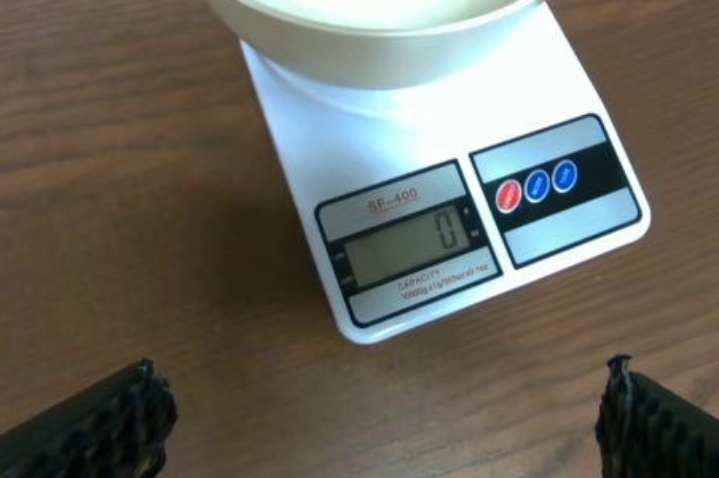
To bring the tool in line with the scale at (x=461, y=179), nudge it right.
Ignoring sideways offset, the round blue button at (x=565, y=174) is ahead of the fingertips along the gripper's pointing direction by one hundred fifty millimetres.
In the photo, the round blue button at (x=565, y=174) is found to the right of the gripper.
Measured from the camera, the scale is two hundred thirty millimetres away.
